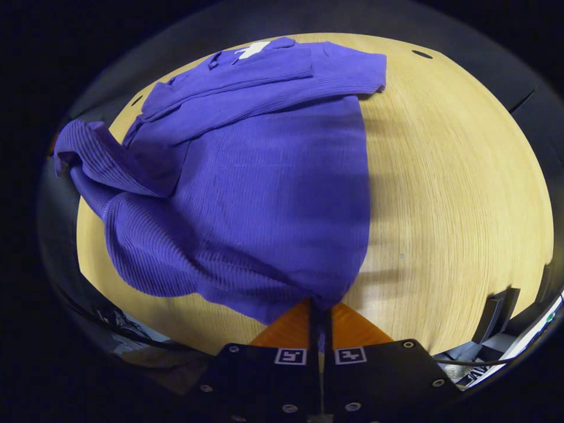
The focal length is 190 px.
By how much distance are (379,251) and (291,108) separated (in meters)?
0.176

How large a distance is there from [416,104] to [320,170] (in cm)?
17.3

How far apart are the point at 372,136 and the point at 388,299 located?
0.551ft

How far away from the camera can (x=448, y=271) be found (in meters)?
0.108

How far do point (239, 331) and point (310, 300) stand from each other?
8.3cm

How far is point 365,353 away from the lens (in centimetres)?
5.4

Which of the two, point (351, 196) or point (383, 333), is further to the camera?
point (351, 196)

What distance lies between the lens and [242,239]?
14.6 cm

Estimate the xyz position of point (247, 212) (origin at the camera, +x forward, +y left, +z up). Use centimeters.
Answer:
(15.1, 2.8, -0.1)

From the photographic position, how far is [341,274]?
0.126 m

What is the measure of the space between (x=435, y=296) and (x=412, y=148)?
6.27 inches

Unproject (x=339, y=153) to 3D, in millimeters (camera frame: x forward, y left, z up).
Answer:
(149, -48, 57)

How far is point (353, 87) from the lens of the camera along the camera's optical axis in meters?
0.154

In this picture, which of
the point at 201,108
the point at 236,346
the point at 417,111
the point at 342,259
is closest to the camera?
the point at 236,346

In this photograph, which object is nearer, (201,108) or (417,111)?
(417,111)

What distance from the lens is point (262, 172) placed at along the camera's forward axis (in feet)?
0.513

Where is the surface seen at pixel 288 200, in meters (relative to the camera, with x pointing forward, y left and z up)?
(0.146, -0.005, 0.010)

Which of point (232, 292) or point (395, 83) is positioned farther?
point (395, 83)

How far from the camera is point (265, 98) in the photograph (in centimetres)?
17.2

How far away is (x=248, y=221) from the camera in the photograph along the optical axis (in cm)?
14.9

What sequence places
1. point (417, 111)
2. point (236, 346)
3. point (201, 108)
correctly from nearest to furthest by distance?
1. point (236, 346)
2. point (417, 111)
3. point (201, 108)

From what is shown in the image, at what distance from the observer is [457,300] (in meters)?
0.096

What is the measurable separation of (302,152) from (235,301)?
0.153 meters
